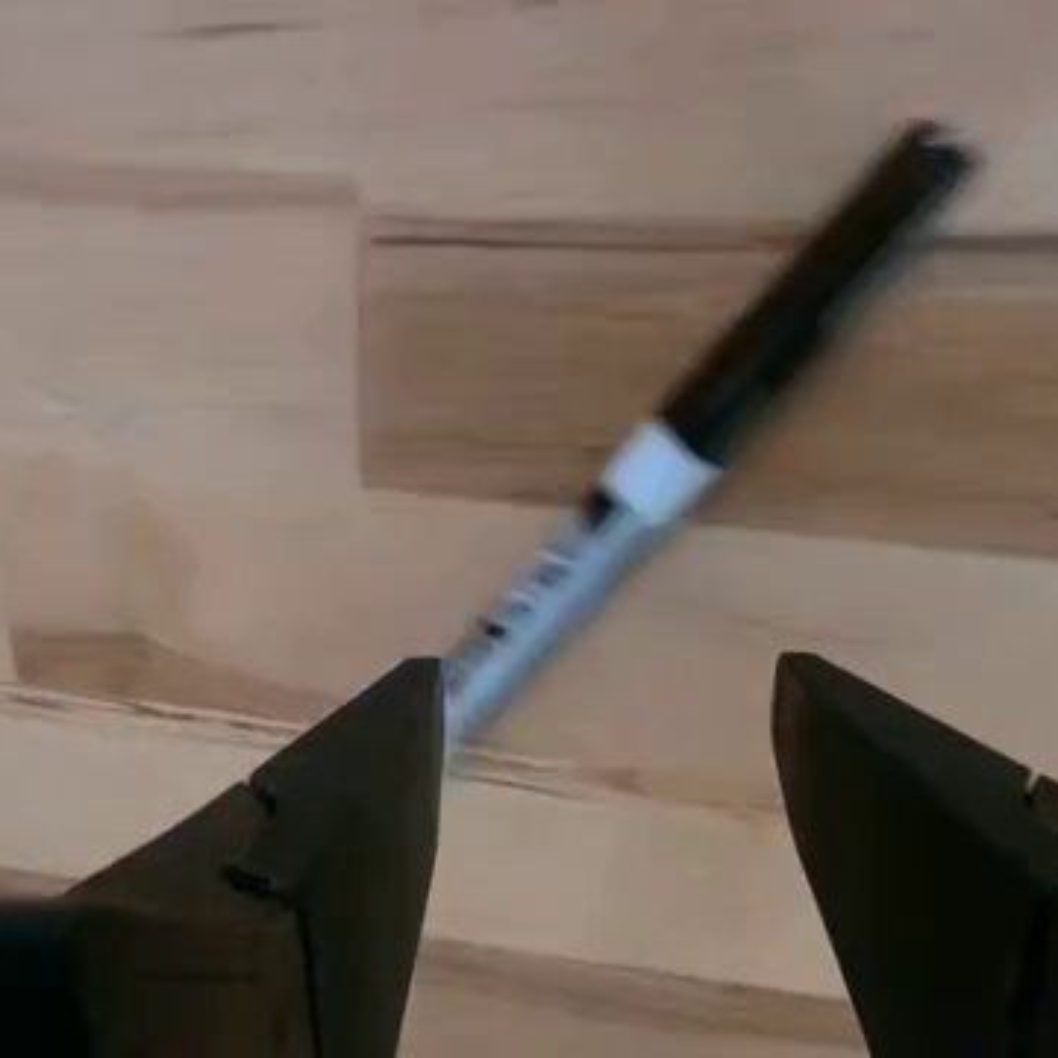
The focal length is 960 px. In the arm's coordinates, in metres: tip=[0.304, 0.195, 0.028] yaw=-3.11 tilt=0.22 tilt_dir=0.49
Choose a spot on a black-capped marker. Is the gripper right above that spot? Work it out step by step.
Black-capped marker: at (700, 412)
Spot straight below the gripper: (648, 545)
Offset right in the image: about 0.007 m
Offset up in the image: about 0.021 m
Image right, in the arm's axes = (cos(yaw), sin(yaw)) = (cos(-3.11), sin(-3.11)) = (-1.000, -0.032)
Image up, in the arm's axes = (-sin(yaw), cos(yaw)) = (0.032, -1.000)
Move = offset right * image right + offset up * image up = 0.007 * (-1.000, -0.032) + 0.021 * (0.032, -1.000) = (-0.006, -0.021) m
New position = tip + move = (0.304, 0.195) + (-0.006, -0.021) = (0.298, 0.174) m
Distance to move = sqrt((-0.006)^2 + (-0.021)^2) = 0.022 m
Lined up (within 0.02 m)? 0.022 >= 0.02, so no
